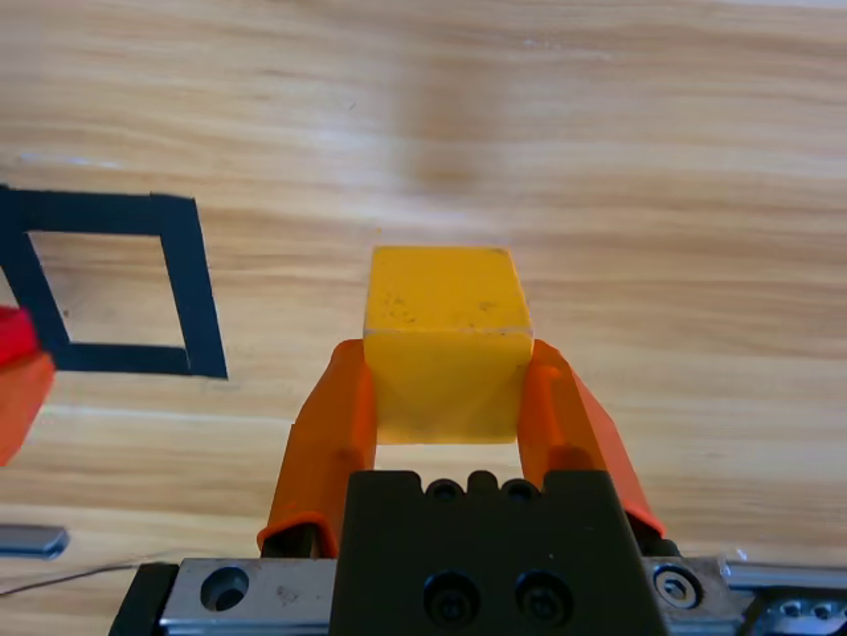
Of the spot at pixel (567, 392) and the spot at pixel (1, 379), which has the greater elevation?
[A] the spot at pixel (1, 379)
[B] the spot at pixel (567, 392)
B
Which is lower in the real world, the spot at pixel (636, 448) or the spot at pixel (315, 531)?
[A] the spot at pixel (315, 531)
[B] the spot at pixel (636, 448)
B
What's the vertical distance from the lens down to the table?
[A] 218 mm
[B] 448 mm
A
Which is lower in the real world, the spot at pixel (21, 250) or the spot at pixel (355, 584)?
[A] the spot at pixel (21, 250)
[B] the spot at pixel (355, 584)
A
